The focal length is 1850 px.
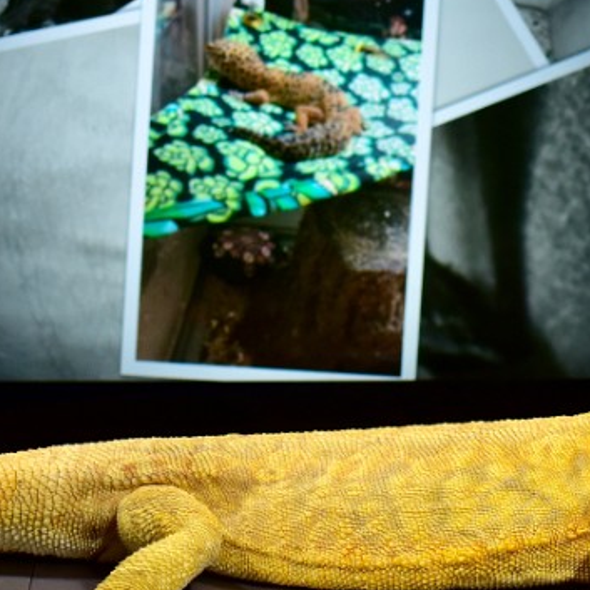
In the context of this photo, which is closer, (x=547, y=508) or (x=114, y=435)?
(x=547, y=508)

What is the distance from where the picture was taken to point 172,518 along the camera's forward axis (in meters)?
0.86

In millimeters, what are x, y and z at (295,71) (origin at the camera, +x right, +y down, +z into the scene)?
(0, -124, 1027)

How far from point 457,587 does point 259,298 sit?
9.5 inches

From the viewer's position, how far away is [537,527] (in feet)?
2.85

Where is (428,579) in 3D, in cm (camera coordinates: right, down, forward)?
(6, 13, 86)

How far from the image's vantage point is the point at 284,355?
1.05 metres

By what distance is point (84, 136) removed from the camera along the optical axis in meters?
1.03

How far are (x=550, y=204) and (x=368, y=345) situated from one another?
130mm

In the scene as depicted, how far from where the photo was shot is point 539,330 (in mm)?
1052

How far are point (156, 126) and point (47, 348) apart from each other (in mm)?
139

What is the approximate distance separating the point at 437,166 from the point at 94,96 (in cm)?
20

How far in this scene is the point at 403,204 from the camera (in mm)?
1049

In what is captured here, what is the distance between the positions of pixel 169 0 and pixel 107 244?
140mm

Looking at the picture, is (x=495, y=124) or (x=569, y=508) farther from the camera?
(x=495, y=124)

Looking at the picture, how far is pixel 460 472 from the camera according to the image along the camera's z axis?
0.89 meters

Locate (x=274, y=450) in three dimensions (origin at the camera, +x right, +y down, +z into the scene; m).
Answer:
(-0.01, 0.08, 0.91)

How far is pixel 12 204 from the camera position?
3.39ft

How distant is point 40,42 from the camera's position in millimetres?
1019

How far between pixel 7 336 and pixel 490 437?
0.95 ft

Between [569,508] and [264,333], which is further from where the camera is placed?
[264,333]
